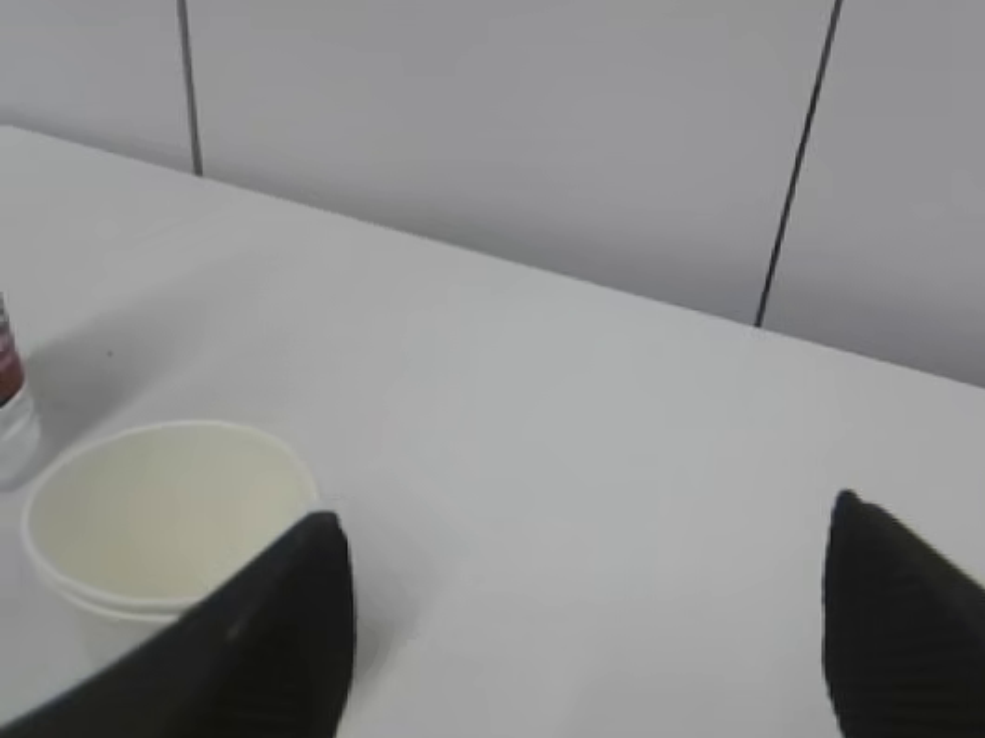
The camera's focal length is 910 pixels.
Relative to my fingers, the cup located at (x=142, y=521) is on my left.
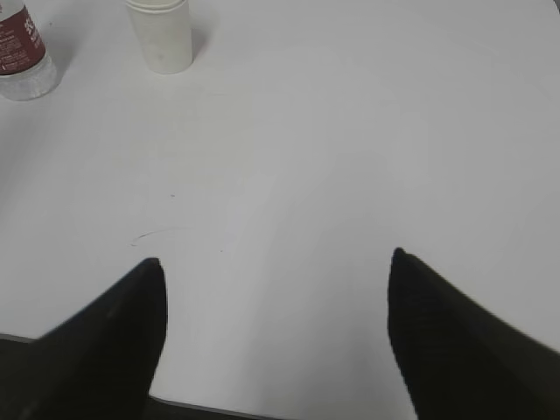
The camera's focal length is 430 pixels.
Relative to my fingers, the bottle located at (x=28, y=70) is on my left.
